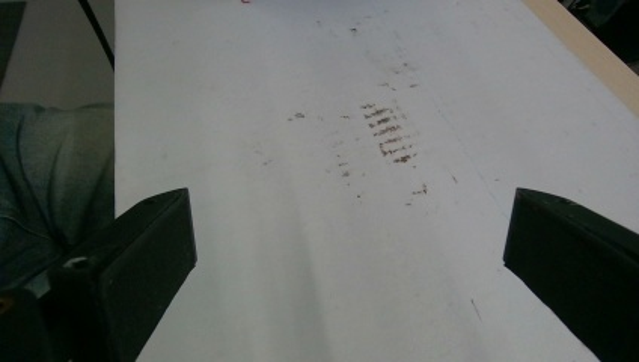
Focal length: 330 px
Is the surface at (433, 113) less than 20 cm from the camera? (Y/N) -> N
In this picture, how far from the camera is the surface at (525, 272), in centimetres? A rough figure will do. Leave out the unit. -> 9
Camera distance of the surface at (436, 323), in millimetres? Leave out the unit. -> 224
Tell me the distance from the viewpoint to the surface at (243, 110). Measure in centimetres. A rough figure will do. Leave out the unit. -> 31
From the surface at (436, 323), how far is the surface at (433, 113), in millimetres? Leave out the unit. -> 192
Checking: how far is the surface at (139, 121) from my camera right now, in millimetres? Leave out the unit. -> 293
